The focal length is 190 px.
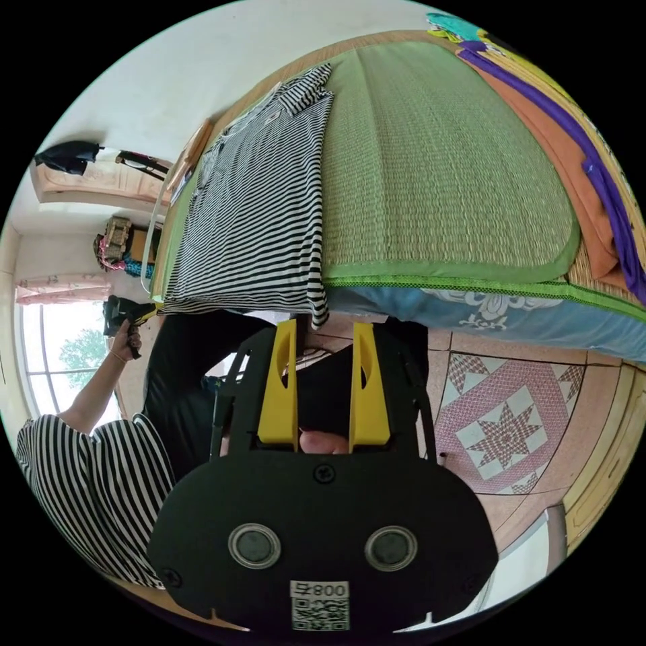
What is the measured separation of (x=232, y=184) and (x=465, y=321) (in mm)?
504

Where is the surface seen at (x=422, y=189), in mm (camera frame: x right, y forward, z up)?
(93, 137, 130)

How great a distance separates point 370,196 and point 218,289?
298mm

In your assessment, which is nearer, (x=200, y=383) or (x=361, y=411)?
(x=361, y=411)

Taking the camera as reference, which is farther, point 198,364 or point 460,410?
point 460,410

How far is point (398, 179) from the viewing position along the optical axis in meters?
0.146

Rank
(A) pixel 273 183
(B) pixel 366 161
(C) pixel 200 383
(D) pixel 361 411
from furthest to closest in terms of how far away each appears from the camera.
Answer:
(C) pixel 200 383 > (A) pixel 273 183 > (B) pixel 366 161 > (D) pixel 361 411

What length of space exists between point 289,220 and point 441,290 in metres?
0.197

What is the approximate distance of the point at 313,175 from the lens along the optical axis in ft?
0.632

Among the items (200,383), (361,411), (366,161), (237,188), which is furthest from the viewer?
(200,383)

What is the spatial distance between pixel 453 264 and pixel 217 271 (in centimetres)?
37.3

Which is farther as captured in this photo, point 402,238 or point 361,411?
point 402,238

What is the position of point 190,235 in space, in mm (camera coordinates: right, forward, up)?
(-418, 457, 279)

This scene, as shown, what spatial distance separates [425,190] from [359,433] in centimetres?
19.9

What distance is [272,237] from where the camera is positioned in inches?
9.33

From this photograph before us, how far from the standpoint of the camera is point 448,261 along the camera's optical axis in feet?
0.424

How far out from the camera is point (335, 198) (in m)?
0.187

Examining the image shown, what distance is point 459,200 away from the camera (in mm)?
118

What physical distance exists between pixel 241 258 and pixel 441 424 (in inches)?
31.86

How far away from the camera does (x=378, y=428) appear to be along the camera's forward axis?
0.062 metres

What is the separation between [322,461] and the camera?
0.154 feet

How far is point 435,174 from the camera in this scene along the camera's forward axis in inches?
5.00

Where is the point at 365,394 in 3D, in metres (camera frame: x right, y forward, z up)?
(0.017, 0.073, -0.028)
